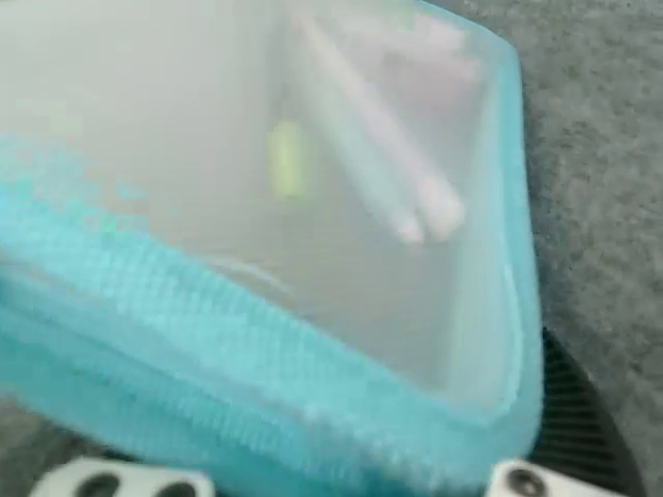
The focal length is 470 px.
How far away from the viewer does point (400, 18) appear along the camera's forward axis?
0.730 ft

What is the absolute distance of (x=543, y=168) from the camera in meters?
0.190

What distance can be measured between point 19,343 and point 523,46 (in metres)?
0.226

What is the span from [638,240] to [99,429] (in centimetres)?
18.6

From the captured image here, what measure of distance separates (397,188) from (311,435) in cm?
10.6

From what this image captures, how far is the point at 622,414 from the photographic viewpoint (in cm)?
15.3

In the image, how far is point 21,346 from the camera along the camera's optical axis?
82mm

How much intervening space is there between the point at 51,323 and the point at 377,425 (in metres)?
0.060

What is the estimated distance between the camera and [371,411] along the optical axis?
3.34 inches

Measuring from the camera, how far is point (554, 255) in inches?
6.90

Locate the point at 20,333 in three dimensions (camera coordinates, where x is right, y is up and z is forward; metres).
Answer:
(-0.056, -0.015, 0.082)

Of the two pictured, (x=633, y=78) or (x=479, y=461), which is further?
(x=633, y=78)

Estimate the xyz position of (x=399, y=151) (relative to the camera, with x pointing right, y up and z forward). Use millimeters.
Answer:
(22, 37, 178)

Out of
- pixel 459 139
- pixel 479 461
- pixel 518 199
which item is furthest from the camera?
pixel 459 139

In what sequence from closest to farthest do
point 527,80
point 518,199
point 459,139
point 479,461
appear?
point 479,461, point 518,199, point 459,139, point 527,80

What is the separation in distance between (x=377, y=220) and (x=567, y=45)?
14.2 cm

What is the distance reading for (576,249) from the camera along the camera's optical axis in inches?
6.95

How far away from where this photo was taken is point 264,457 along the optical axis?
0.082m

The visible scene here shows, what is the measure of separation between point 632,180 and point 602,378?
83 millimetres

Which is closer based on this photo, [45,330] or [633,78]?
[45,330]

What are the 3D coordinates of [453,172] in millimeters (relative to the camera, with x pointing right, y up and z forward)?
(42, 28, 173)

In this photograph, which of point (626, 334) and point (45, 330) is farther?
point (626, 334)

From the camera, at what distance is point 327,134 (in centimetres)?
18.1
